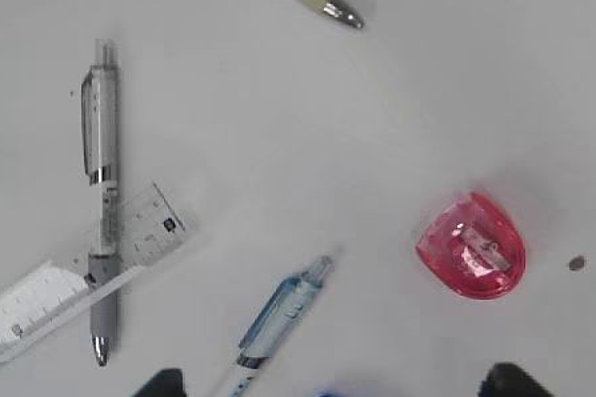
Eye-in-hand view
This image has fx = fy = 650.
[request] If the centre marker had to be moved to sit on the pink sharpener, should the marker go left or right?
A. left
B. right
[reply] B
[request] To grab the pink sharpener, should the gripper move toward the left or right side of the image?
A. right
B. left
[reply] A
